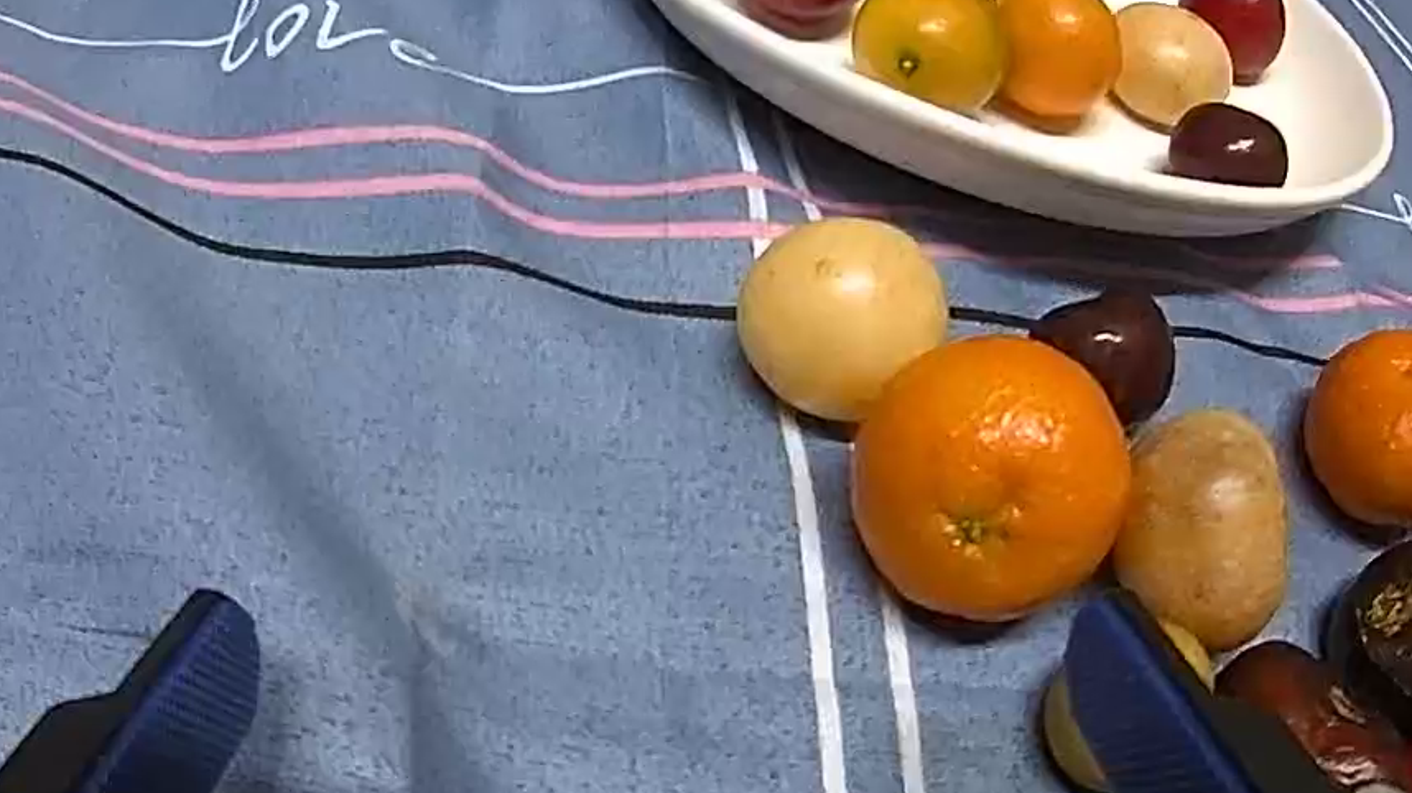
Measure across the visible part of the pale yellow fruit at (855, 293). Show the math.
Physical span ≈ 3.7 cm
Opposite edges: (763, 380), (912, 241)
Span in the image = sqrt((912 - 763)^2 + (380 - 241)^2) = 204 px
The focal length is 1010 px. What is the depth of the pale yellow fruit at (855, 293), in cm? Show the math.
Depth = focal length * physical span / span in the image = 1010 * 3.7 / 204 = 18.3 cm
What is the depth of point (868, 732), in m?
0.147
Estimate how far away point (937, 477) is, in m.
0.143
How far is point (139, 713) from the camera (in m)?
0.082
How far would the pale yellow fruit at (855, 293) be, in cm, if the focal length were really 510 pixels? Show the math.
Depth = focal length * physical span / span in the image = 510 * 3.7 / 204 = 9.2 cm
